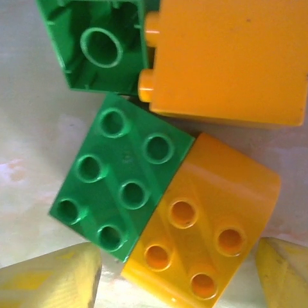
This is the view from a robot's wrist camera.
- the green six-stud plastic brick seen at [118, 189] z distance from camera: 8.0 cm
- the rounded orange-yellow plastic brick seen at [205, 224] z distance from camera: 7.5 cm
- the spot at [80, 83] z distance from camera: 9.1 cm
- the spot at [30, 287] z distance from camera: 6.9 cm
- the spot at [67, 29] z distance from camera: 8.2 cm
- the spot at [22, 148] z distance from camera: 11.2 cm
